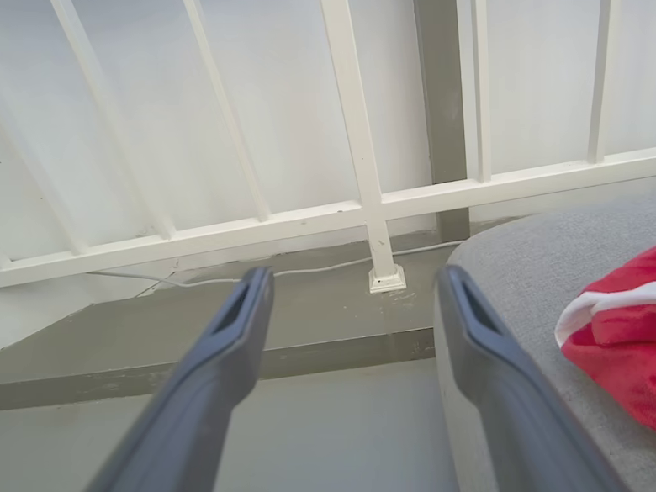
[request] Check if point <338, 235> is closer to camera than point <156, 335>.
[reply] no
[request] Point <70, 172> vs point <433, 396>: is the first one nearer the camera?
[reply] no
[request] Find the distance between point <607, 264> and the camera.
[reply] 0.330 m
